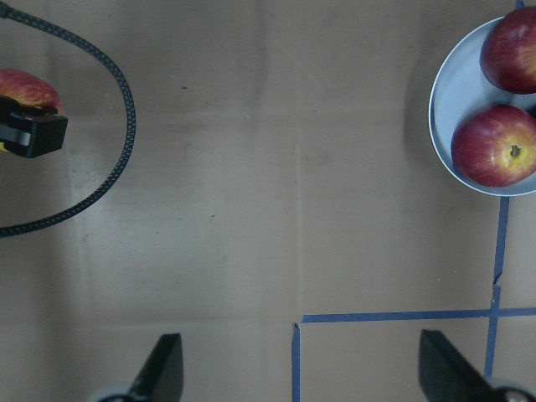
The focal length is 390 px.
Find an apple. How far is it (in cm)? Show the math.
Position in the image: (494, 142)
Edges: (493, 105), (493, 186)
Apparent size = 186 - 105 = 81 px
True size: about 7.7 cm
Depth = focal length * true size / apparent size = 390 * 7.7 / 81 = 37.1 cm
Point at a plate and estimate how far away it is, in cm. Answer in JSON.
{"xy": [462, 91], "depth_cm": 40.4}
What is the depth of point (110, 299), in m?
0.454
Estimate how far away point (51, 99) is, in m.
0.355
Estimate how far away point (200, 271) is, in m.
0.448
